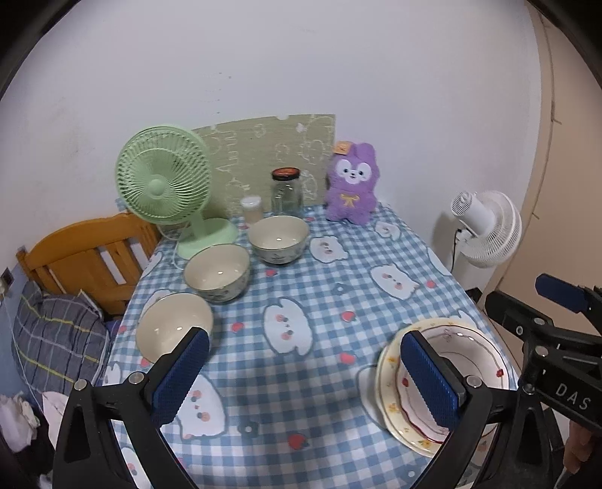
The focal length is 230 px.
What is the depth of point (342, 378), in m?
0.289
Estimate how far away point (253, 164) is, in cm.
57.3
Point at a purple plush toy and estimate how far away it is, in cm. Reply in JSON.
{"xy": [351, 184], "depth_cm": 54.9}
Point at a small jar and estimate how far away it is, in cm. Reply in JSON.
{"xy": [251, 208], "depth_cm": 57.1}
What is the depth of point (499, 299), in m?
0.101
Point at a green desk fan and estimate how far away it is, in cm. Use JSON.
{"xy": [164, 184], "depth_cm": 34.6}
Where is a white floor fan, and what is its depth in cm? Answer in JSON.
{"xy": [486, 233], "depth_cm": 59.4}
